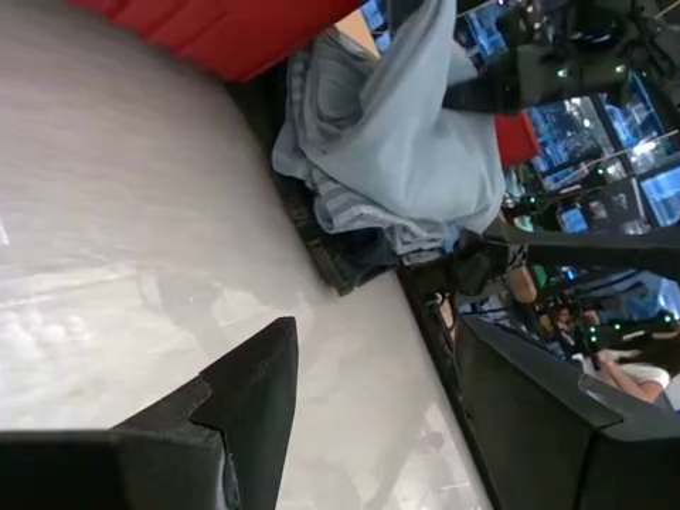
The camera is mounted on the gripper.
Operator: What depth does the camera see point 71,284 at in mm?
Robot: 257 mm
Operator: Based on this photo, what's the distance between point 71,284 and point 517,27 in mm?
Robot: 491 mm
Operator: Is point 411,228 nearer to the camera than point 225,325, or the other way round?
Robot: Point 225,325
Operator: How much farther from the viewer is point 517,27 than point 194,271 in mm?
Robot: 147 mm
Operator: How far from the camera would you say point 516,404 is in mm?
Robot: 76 mm
